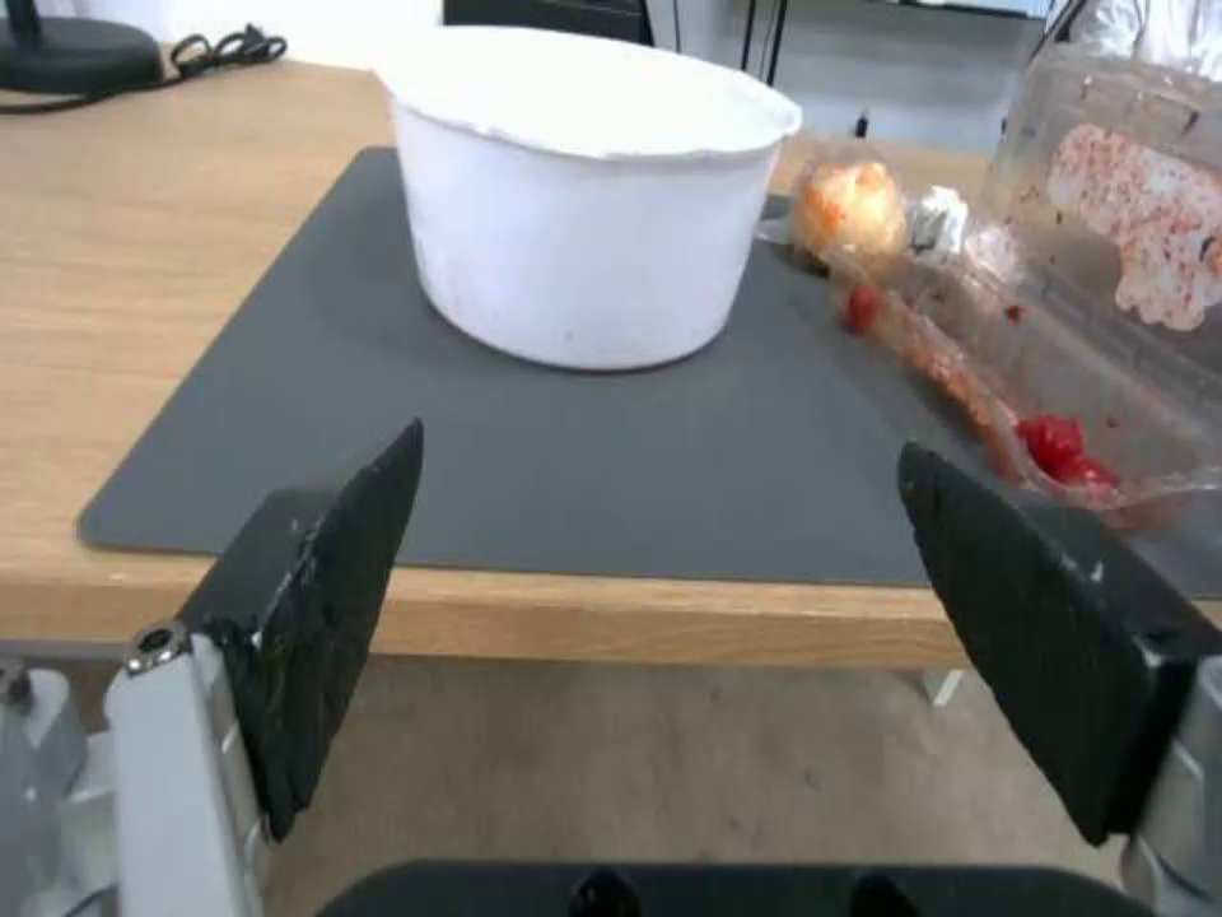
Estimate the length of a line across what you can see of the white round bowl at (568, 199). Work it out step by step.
True size: about 18.2 cm
Opposite edges: (401, 166), (751, 236)
Size in the image = sqrt((751 - 401)^2 + (236 - 166)^2) = 357 px
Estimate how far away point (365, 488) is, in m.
0.104
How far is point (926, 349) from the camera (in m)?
0.350
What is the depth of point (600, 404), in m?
0.315
